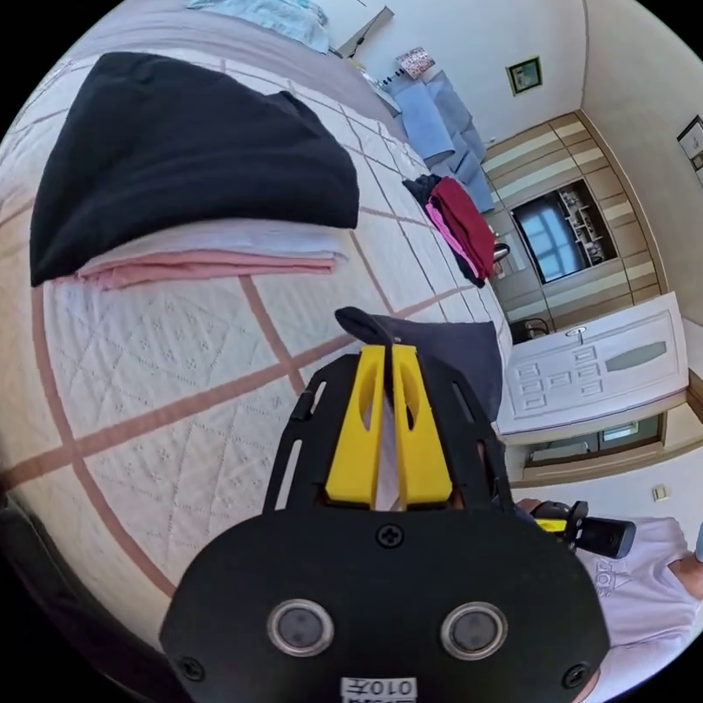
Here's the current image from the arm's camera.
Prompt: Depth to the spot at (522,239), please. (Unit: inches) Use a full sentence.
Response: From the viewpoint of this photo, the spot at (522,239) is 107 in away.

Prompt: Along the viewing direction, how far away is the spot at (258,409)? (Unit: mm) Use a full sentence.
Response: Measured from the camera, the spot at (258,409) is 176 mm away.

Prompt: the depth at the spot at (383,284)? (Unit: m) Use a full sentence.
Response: From the viewpoint of this photo, the spot at (383,284) is 0.34 m away.

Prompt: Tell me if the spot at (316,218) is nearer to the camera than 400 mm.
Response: Yes

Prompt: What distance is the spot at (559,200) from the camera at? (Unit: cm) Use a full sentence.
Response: The spot at (559,200) appears at a camera distance of 229 cm.

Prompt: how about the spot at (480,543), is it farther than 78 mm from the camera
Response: No

